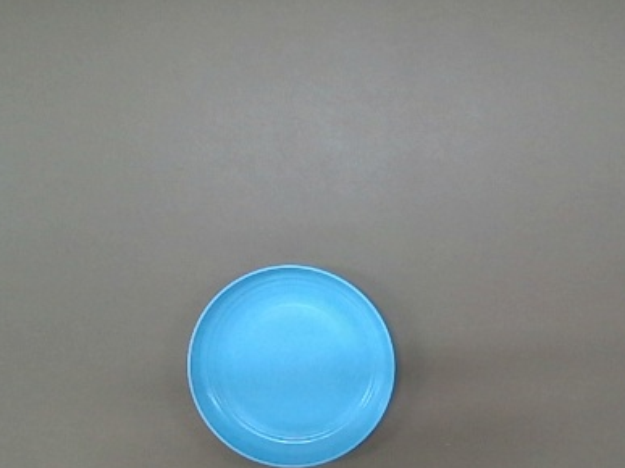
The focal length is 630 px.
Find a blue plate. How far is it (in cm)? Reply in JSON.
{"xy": [291, 349], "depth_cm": 61.6}
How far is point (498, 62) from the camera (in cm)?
59.8
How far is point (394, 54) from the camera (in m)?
0.596
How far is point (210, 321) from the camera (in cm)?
60.3
